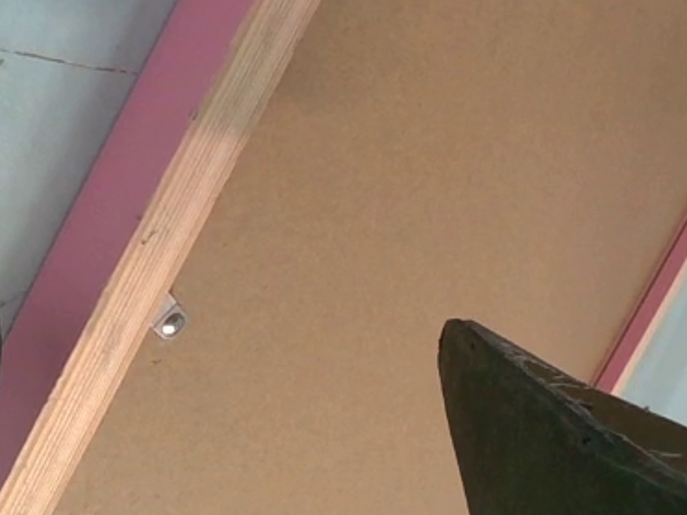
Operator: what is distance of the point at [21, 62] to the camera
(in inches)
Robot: 5.2
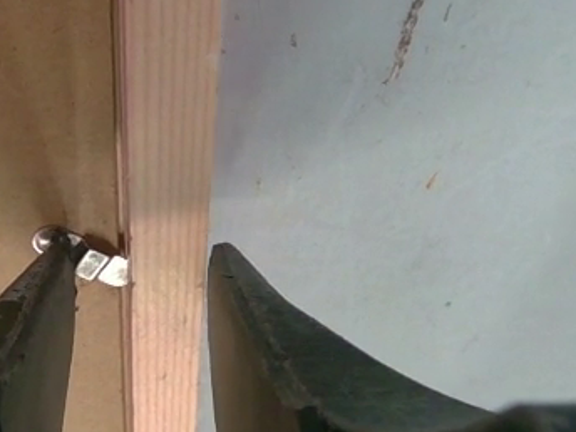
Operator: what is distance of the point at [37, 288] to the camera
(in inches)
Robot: 4.3
